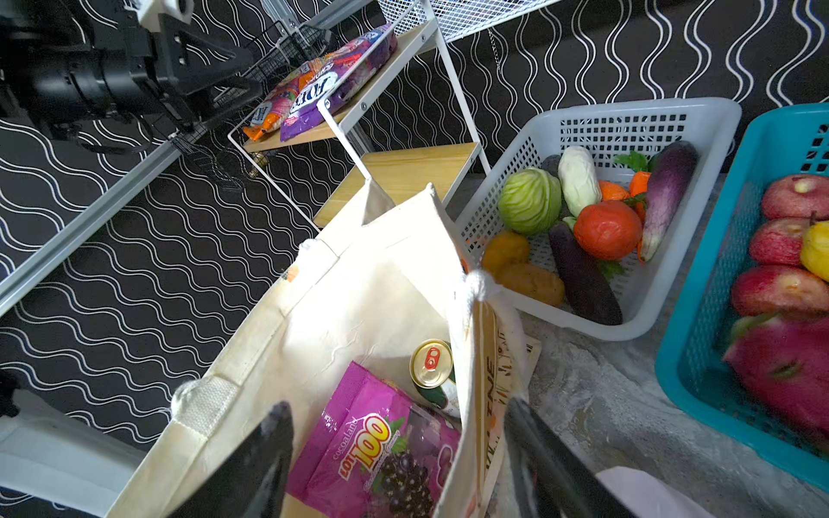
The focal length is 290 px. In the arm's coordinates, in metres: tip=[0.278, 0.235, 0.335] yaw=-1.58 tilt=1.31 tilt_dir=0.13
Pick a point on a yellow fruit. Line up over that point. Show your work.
Yellow fruit: at (507, 249)
Going straight down, the gripper lands at: (452, 456)
Offset right in the image ≈ 0.057 m
Offset up in the image ≈ 0.286 m
Image right, in the arm's axes = (cos(yaw), sin(yaw)) = (cos(-1.58), sin(-1.58)) = (-0.009, -1.000)
Image up, in the arm's axes = (-sin(yaw), cos(yaw)) = (1.000, -0.009)
Move = offset right × image right + offset up × image up = 0.057 × (-0.009, -1.000) + 0.286 × (1.000, -0.009) = (0.285, -0.060) m
Goal = tip + move = (0.278, 0.235) + (0.285, -0.060) = (0.563, 0.175) m
Length of the move = √(0.285² + (-0.060)²) = 0.291 m
Lined up before the move (within 0.02 m)? 0.291 ≥ 0.02, so no
